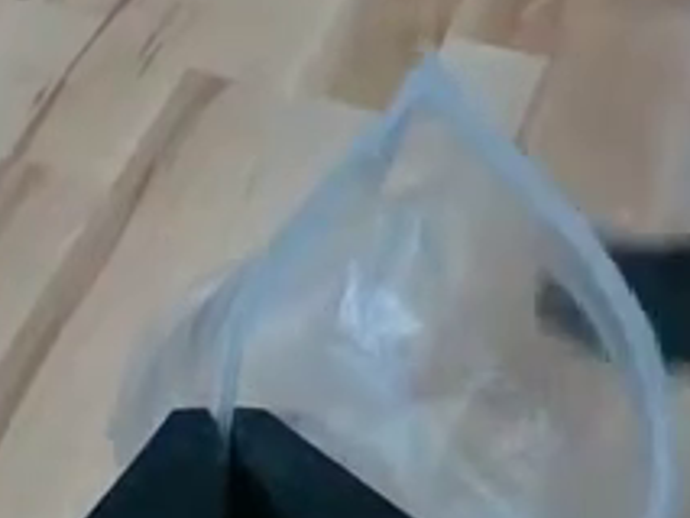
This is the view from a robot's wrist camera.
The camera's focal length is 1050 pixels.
Q: What's the camera's distance to pixel (681, 30)?
Options: 0.860 meters | 0.451 meters
A: 0.451 meters
Q: Pixel (11, 451) or pixel (445, 59): which one is farther away from the camera?
Options: pixel (11, 451) | pixel (445, 59)
A: pixel (445, 59)
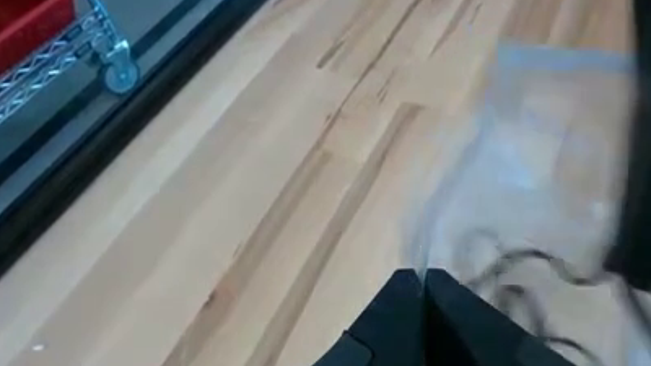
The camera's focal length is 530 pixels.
Q: What's the camera's distance to pixel (297, 248)?
Options: 3.512 meters | 1.617 meters | 0.343 meters | 0.744 meters
A: 0.343 meters
Q: Pixel (461, 61) or pixel (26, 308): which one is farther away from the camera?
Options: pixel (26, 308) | pixel (461, 61)
A: pixel (461, 61)
